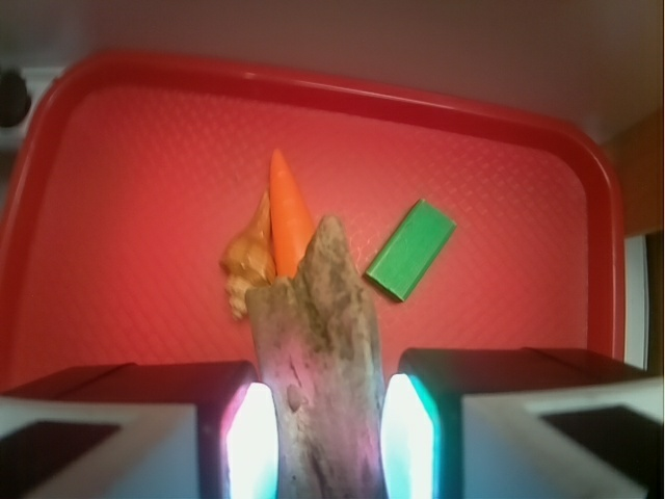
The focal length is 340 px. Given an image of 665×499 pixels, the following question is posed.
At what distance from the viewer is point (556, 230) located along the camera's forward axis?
243mm

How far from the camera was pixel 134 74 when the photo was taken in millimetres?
235

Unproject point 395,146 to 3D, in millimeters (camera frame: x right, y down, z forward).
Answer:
(57, -78, 245)

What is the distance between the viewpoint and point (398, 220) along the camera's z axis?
235 mm

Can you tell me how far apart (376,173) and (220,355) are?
160mm

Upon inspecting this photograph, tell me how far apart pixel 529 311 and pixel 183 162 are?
0.259 metres

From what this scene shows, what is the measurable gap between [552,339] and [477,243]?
0.084 metres

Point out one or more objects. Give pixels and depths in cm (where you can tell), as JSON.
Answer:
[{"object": "wood chip", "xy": [323, 355]}, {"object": "red tray", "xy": [134, 207], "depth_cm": 22.4}, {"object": "carrot", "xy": [288, 214], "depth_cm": 21.2}]

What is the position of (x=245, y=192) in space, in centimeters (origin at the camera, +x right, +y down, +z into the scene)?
(-4.7, -4.2, 23.1)

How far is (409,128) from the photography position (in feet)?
0.814

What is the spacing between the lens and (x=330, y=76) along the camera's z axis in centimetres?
24.2

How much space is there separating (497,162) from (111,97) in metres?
0.286

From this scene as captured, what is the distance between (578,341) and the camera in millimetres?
228

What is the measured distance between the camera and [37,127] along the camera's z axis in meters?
0.217

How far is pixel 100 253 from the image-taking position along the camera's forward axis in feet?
0.713
